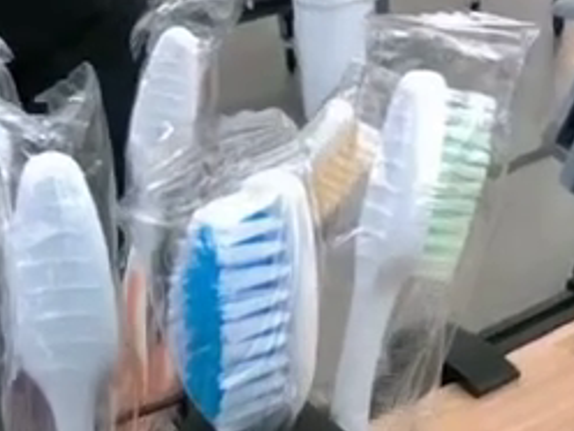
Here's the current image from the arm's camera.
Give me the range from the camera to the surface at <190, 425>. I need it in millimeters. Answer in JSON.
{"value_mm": 88}
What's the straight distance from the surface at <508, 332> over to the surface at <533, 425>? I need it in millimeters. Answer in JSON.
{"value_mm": 71}
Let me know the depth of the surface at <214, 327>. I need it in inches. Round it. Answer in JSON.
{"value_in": 3}
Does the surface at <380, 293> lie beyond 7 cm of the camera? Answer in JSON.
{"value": true}
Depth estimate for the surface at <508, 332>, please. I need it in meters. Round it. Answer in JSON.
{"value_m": 0.39}
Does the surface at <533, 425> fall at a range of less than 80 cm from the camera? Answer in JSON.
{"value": true}
